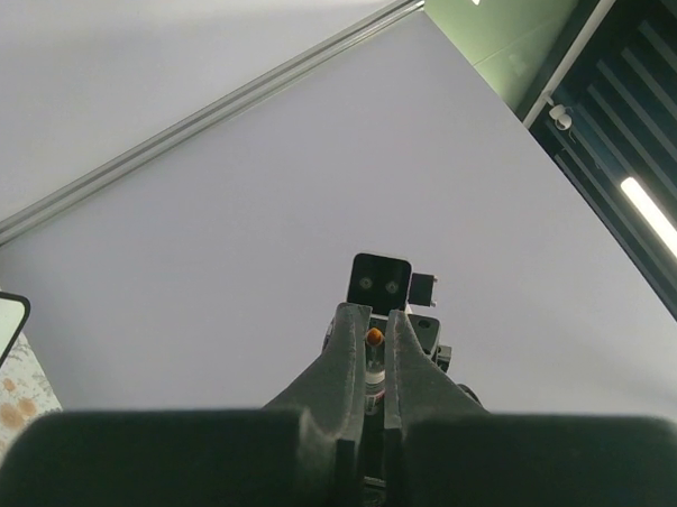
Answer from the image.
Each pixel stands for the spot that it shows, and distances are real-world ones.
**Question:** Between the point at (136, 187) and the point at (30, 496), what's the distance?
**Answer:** 989 mm.

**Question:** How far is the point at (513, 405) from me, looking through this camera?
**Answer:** 794 mm.

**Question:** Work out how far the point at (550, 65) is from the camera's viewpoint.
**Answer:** 2594 mm.

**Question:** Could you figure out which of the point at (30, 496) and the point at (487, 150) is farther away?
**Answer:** The point at (487, 150).

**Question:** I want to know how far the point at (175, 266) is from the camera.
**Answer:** 903 mm.

